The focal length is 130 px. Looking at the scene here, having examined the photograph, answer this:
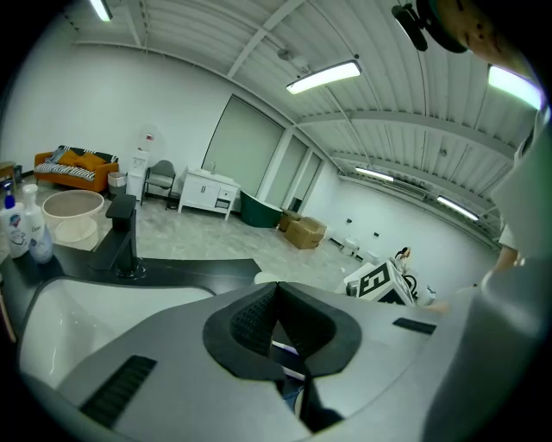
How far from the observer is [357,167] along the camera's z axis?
3.719 m

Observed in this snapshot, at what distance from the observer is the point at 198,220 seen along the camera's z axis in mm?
2214

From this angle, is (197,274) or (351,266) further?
(351,266)

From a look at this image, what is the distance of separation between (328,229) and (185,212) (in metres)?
4.581

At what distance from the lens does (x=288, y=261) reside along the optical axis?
2.276 meters

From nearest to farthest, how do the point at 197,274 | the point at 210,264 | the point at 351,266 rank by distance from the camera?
the point at 197,274 → the point at 210,264 → the point at 351,266

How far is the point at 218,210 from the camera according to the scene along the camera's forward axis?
2.600 m

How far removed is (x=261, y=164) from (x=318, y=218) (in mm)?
3526

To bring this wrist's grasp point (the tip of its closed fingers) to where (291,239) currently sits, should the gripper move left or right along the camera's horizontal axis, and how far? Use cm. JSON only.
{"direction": "right", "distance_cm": 39.8}

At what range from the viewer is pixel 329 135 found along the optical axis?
321.3 centimetres

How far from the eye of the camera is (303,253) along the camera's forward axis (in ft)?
9.385

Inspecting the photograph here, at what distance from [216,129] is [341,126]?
9.388ft

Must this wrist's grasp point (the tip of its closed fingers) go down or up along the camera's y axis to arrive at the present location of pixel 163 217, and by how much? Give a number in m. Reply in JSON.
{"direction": "up", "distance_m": 0.099}

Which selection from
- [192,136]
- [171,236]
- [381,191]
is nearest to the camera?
[171,236]

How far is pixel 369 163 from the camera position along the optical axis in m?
3.155

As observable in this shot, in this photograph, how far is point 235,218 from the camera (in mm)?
3081

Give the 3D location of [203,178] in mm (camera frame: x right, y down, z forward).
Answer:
(-1312, -763, 2156)

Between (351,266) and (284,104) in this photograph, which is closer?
(284,104)

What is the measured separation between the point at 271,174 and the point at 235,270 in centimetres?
342.6

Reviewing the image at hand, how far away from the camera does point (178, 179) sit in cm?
226.8

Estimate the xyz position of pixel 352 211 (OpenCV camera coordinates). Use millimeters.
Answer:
(3100, -322, 4836)

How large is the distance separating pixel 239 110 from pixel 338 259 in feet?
15.054

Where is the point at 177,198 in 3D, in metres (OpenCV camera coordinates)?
(-1.972, -0.437, 2.238)

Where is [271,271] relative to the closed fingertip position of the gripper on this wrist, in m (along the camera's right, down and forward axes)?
(-0.071, 0.686, 1.682)

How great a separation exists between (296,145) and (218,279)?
165.57 inches

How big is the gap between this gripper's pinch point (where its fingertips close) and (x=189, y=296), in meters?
0.307

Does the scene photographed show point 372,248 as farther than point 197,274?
Yes
